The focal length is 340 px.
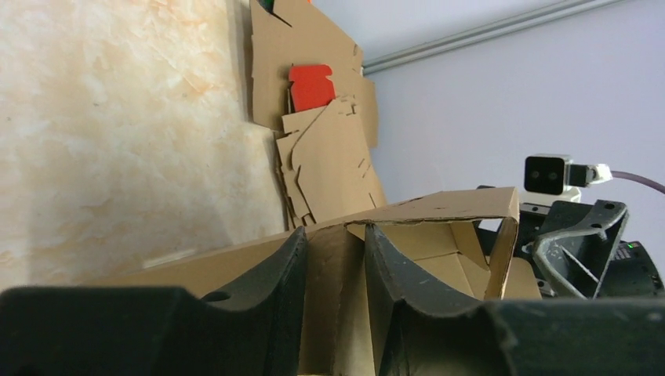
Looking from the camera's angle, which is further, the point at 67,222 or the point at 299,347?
the point at 67,222

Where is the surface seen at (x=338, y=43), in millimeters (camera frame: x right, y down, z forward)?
(1, -308, 720)

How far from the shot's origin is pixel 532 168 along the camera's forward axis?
375 mm

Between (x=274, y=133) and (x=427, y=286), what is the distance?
1.554 ft

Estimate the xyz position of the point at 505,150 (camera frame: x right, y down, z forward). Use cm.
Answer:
(39.3, -8.9, 79.1)

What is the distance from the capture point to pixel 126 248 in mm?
310

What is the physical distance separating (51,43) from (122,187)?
129 millimetres

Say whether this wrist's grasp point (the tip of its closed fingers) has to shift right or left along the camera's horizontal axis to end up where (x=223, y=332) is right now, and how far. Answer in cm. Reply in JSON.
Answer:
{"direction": "left", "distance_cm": 1.7}

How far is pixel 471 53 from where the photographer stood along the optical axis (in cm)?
84.0

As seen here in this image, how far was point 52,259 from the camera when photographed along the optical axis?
26.0 cm

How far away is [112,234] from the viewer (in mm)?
301

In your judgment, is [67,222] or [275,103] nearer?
[67,222]

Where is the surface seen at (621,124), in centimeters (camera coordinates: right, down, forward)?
(59.1, -13.2, 69.8)

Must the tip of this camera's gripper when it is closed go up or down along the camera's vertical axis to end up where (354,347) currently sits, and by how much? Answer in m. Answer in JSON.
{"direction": "down", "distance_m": 0.042}

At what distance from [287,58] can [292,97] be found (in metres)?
0.07

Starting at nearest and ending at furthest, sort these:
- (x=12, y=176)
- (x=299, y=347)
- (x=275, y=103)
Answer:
(x=299, y=347), (x=12, y=176), (x=275, y=103)

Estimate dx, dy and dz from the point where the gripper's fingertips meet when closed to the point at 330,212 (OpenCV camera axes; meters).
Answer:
(-0.014, 0.025, 0.464)

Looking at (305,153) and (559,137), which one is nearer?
(305,153)

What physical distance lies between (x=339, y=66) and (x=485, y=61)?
377 mm

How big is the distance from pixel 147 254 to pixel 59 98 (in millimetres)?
155

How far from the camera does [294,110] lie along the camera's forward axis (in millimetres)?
556

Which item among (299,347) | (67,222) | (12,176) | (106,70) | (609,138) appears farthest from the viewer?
(609,138)

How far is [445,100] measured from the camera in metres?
0.86

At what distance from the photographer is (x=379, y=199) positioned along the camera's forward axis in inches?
32.80

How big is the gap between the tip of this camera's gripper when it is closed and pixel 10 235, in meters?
0.25

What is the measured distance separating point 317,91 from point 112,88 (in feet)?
1.18

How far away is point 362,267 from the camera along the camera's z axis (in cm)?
14.2
